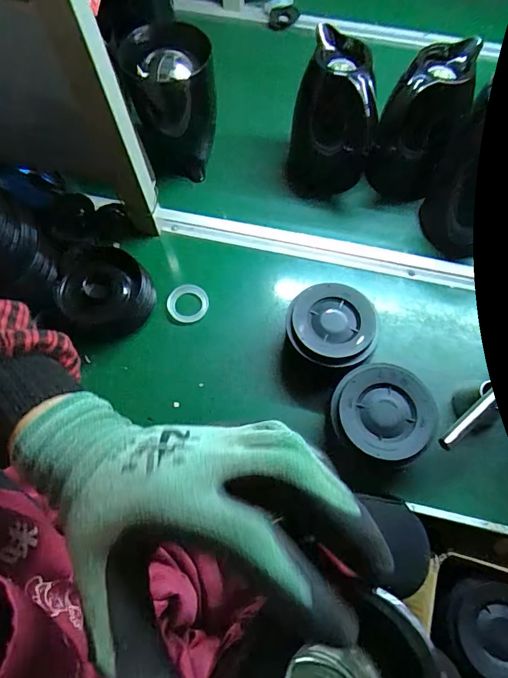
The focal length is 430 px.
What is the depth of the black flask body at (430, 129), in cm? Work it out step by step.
Edges: (470, 37), (382, 202)
Actual size ≈ 26.8 cm
Size in pixels = √((470 - 382)² + (202 - 37)²) = 187 px
Distance from the camera = focal length · actual size / size in pixels = 430 · 26.8 / 187 = 61.6 cm
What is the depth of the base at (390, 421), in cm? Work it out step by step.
Edges: (329, 415), (438, 415)
Actual size ≈ 12.6 cm
Size in pixels = 438 - 329 = 109 px
Distance from the camera = focal length · actual size / size in pixels = 430 · 12.6 / 109 = 49.7 cm
